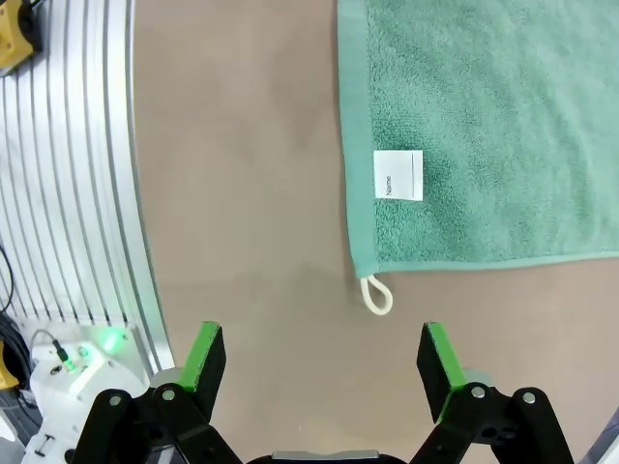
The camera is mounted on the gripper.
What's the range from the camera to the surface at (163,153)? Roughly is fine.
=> The estimated depth of the surface at (163,153) from the camera is 21 cm.
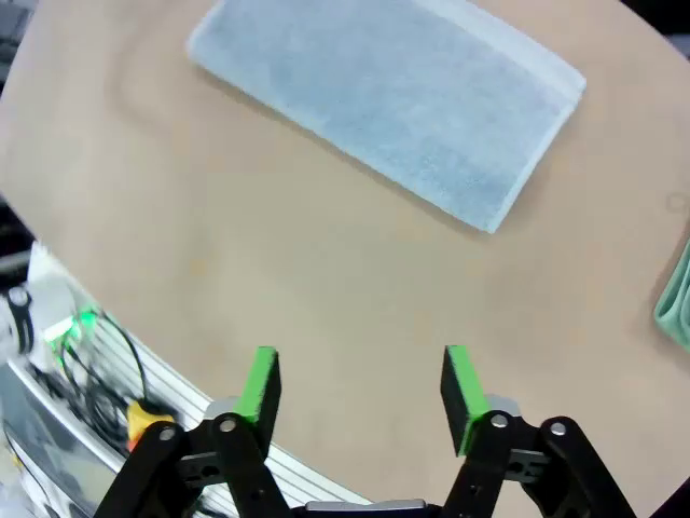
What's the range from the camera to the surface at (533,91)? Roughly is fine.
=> The estimated depth of the surface at (533,91) from the camera is 29 cm.
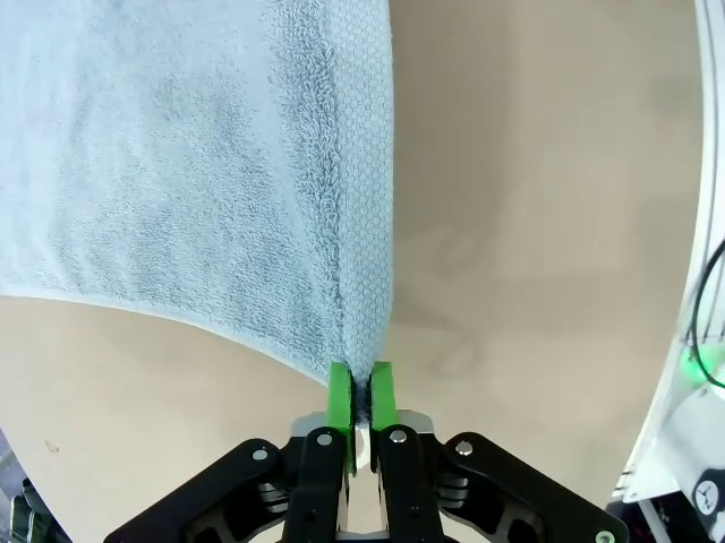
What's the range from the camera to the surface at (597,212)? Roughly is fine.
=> The estimated depth of the surface at (597,212) from the camera is 18 cm.
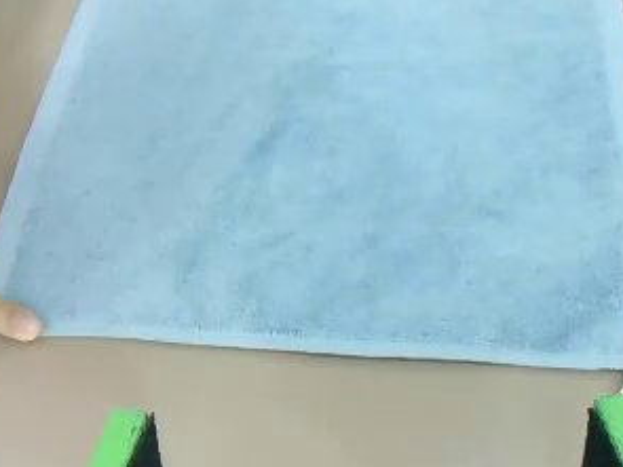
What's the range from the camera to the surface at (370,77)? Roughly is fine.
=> The estimated depth of the surface at (370,77) from the camera is 43 cm.
